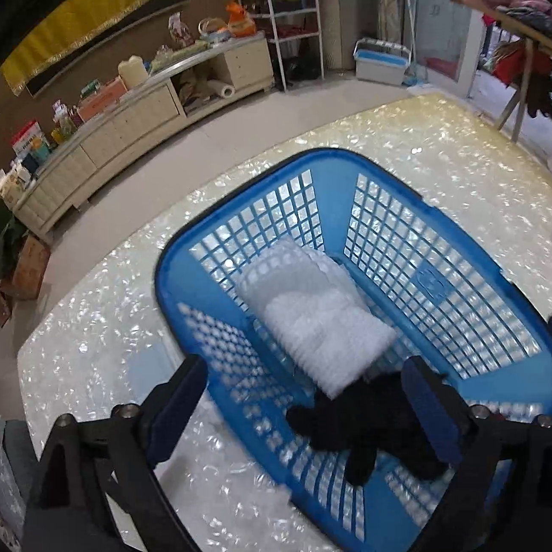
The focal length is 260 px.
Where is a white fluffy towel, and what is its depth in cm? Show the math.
Location: (302, 295)
Edges: (264, 250), (365, 369)
Size in the image = √((365 - 264)² + (369 - 250)²) = 156 px
Actual size ≈ 12.5 cm
Depth = focal length × actual size / size in the image = 260 × 12.5 / 156 = 20.8 cm
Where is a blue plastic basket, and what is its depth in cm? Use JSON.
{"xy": [418, 270], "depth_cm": 19.6}
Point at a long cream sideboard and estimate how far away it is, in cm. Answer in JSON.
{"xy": [148, 114], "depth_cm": 95.1}
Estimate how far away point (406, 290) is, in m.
0.223
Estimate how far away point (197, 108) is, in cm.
113.3
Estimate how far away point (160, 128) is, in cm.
106.2
